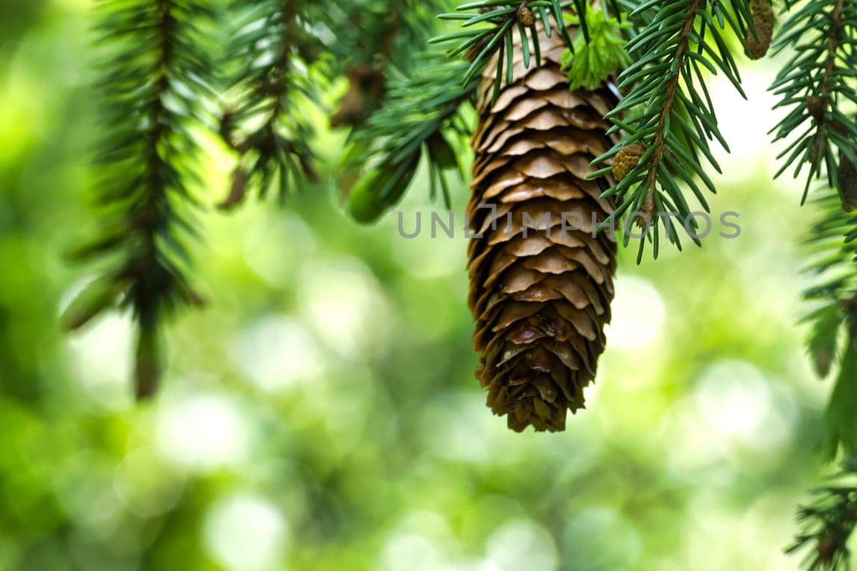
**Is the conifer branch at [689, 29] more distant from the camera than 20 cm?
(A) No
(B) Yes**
B

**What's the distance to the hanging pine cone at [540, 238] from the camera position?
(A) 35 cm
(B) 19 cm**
A

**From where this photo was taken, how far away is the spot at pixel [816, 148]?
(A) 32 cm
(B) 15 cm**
A

